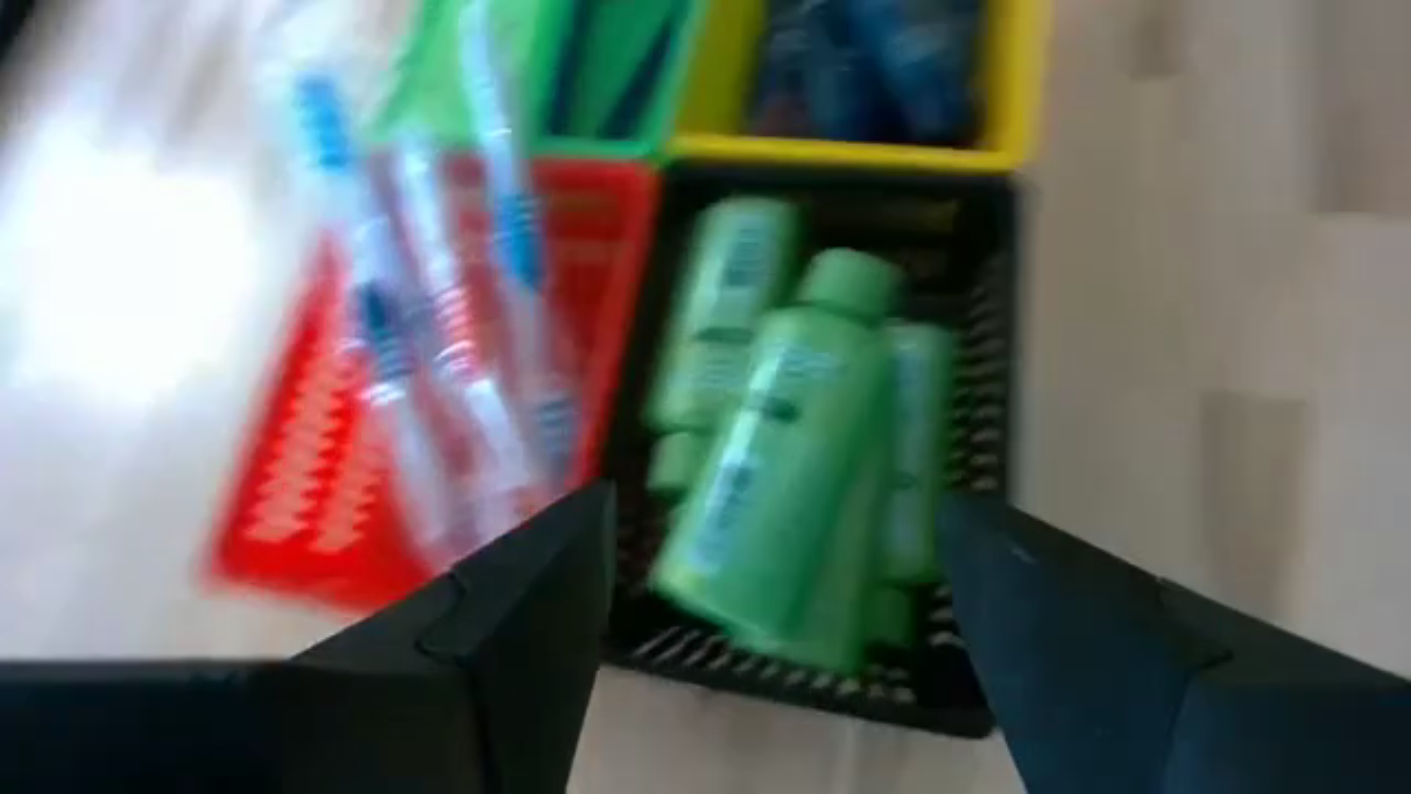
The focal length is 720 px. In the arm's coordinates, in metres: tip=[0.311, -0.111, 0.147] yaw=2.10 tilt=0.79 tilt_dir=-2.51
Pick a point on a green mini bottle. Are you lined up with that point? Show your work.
Green mini bottle: pixel (746, 543)
Where the gripper would land if lowered vertically: (783, 613)
Offset right in the image ≈ -0.009 m
Offset up in the image ≈ 0.017 m
Image right, in the arm's axes = (cos(yaw), sin(yaw)) = (cos(2.10), sin(2.10)) = (-0.505, 0.863)
Image up, in the arm's axes = (-sin(yaw), cos(yaw)) = (-0.863, -0.505)
Move = offset right × image right + offset up × image up = -0.009 × (-0.505, 0.863) + 0.017 × (-0.863, -0.505) = (-0.010, -0.016) m
Goal = tip + move = (0.311, -0.111) + (-0.010, -0.016) = (0.301, -0.127) m
Length of the move = √((-0.010)² + (-0.016)²) = 0.019 m
Lined up (within 0.02 m)? 0.019 < 0.02, so yes
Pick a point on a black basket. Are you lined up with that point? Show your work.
Black basket: pixel (933, 221)
Where the gripper would land if lowered vertically: (783, 613)
Offset right in the image ≈ 0.054 m
Offset up in the image ≈ 0.124 m
Image right, in the arm's axes = (cos(yaw), sin(yaw)) = (cos(2.10), sin(2.10)) = (-0.505, 0.863)
Image up, in the arm's axes = (-sin(yaw), cos(yaw)) = (-0.863, -0.505)
Move = offset right × image right + offset up × image up = 0.054 × (-0.505, 0.863) + 0.124 × (-0.863, -0.505) = (-0.134, -0.016) m
Goal = tip + move = (0.311, -0.111) + (-0.134, -0.016) = (0.177, -0.127) m
Length of the move = √((-0.134)² + (-0.016)²) = 0.135 m
Lined up (within 0.02 m)? 0.135 ≥ 0.02, so no
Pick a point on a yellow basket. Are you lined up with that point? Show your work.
Yellow basket: pixel (708, 140)
Where the gripper would land if lowered vertically: (783, 613)
Offset right in the image ≈ -0.019 m
Offset up in the image ≈ 0.154 m
Image right, in the arm's axes = (cos(yaw), sin(yaw)) = (cos(2.10), sin(2.10)) = (-0.505, 0.863)
Image up, in the arm's axes = (-sin(yaw), cos(yaw)) = (-0.863, -0.505)
Move = offset right × image right + offset up × image up = -0.019 × (-0.505, 0.863) + 0.154 × (-0.863, -0.505) = (-0.123, -0.094) m
Goal = tip + move = (0.311, -0.111) + (-0.123, -0.094) = (0.188, -0.205) m
Length of the move = √((-0.123)² + (-0.094)²) = 0.155 m
Lined up (within 0.02 m)? 0.155 ≥ 0.02, so no
